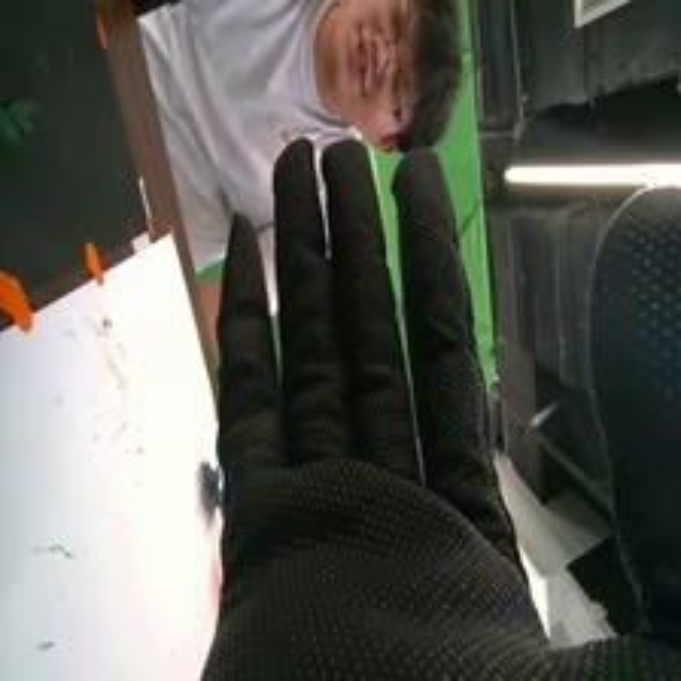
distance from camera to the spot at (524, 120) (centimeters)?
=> 221
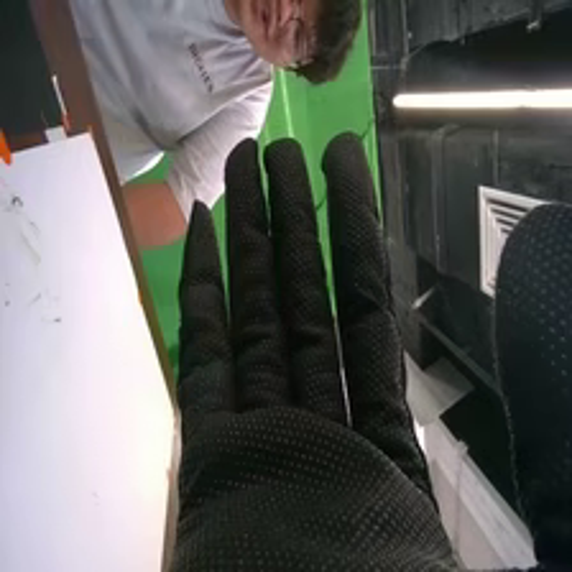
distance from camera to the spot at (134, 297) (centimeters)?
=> 41
